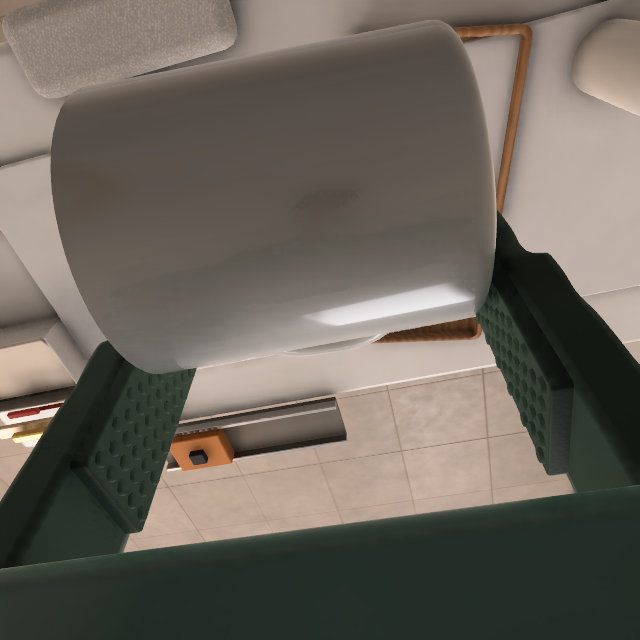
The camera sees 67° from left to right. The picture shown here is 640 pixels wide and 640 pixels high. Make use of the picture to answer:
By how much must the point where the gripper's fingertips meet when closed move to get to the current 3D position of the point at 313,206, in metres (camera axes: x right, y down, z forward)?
(-0.002, -0.002, -0.065)

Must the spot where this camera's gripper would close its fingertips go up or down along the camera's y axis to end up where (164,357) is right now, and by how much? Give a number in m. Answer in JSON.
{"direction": "down", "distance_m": 0.024}

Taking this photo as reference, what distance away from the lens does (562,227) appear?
1.946 ft

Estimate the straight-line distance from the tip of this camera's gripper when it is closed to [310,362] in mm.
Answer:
590

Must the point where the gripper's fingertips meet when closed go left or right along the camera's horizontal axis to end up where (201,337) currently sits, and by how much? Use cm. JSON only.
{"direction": "left", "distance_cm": 2.4}

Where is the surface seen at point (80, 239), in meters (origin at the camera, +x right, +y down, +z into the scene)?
(-0.041, -0.014, 0.084)

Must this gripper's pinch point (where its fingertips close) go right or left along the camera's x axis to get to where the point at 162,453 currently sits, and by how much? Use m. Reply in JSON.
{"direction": "left", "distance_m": 0.036}

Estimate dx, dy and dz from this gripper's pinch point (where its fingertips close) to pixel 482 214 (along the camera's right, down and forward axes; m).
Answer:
(0.026, -0.001, -0.065)

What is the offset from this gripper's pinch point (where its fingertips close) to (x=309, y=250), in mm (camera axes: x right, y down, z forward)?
(-2, 5, -62)

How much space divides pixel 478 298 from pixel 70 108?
84 millimetres

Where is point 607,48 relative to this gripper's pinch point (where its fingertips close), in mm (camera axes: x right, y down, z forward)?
(256, -225, 289)

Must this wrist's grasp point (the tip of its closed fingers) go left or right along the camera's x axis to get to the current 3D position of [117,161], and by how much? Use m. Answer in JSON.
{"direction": "left", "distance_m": 0.035}

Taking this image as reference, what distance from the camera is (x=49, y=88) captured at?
0.487 metres

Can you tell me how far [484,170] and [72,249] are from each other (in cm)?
7.1

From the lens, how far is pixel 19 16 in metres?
0.454

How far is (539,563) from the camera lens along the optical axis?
4.1 centimetres

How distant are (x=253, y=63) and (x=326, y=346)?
0.303ft

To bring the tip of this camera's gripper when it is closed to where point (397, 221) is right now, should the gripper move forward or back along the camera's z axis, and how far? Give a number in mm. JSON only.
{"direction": "back", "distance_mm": 64}

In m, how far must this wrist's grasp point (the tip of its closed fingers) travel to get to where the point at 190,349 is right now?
0.059

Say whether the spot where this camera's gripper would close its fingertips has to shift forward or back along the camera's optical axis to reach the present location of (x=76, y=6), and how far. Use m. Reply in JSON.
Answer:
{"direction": "forward", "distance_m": 0.302}
